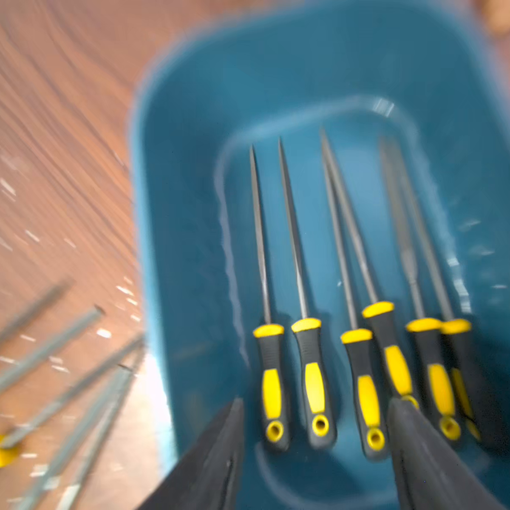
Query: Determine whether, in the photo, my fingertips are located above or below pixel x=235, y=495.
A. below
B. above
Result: B
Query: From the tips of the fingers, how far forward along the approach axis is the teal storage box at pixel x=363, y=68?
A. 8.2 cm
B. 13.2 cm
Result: B
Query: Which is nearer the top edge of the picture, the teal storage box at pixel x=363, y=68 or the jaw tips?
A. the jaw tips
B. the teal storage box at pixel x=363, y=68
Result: B
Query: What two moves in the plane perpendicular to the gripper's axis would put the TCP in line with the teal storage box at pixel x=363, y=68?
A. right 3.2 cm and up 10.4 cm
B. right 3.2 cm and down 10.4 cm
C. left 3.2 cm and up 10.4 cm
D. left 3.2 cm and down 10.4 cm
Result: A
